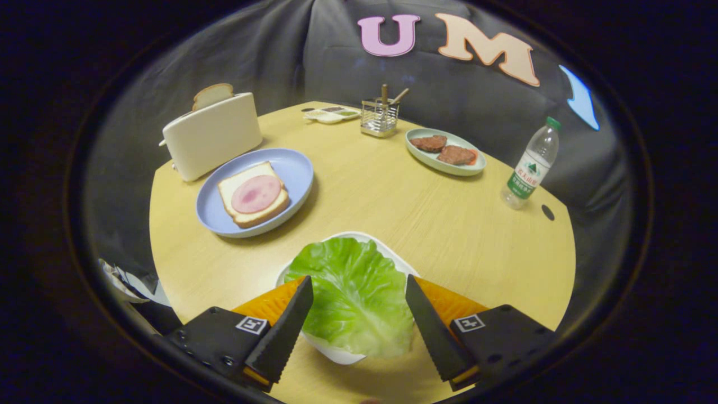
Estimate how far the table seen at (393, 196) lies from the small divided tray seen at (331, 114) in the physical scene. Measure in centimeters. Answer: 42.9cm
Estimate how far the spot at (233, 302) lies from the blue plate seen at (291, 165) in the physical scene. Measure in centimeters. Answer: 27.2cm
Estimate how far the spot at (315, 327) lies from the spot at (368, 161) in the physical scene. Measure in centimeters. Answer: 34.1cm
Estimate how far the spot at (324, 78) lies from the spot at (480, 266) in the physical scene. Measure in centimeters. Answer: 100.3cm
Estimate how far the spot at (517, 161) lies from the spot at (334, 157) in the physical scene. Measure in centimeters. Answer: 61.8cm
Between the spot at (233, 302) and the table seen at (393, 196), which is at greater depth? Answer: the table seen at (393, 196)
